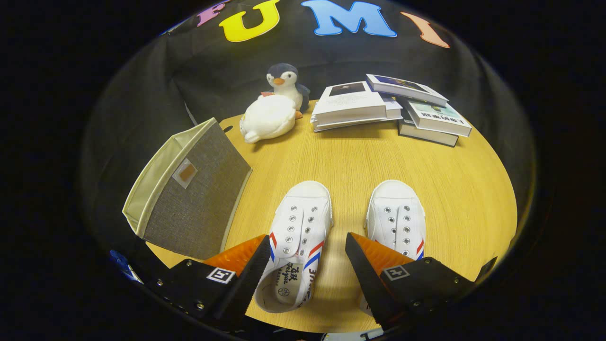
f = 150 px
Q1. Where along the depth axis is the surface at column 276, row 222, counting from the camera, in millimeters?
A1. 195 millimeters

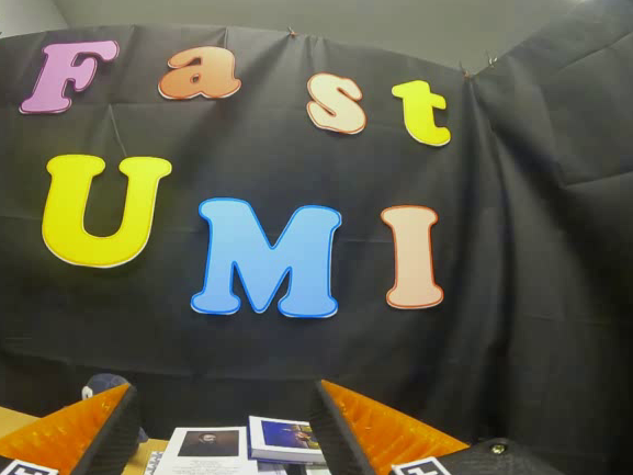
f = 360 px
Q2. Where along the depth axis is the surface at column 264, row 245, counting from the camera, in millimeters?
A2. 839 millimeters

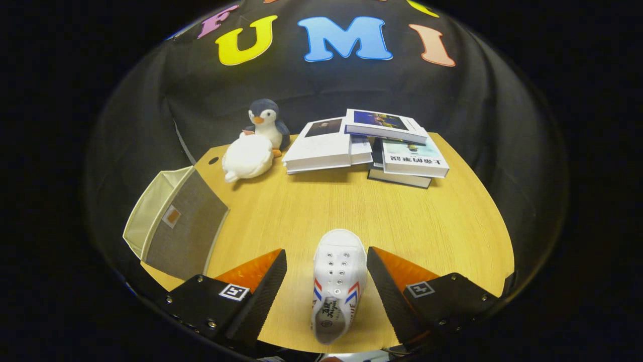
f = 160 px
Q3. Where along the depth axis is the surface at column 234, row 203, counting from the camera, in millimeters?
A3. 412 millimeters

